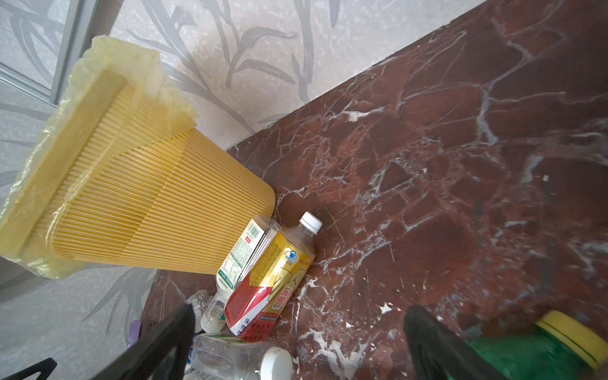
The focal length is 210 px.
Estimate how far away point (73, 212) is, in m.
0.23
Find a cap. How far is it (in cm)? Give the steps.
Position in the image: (277, 367)
Endpoints: (261, 363), (292, 363)
Size in pixels = 292 - 261 = 31 px
Physical size ≈ 3.9 cm
Depth = focal length × physical size / size in pixels = 210 × 3.9 / 31 = 26.4 cm
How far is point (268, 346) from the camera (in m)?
0.28
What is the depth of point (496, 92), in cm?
25.7
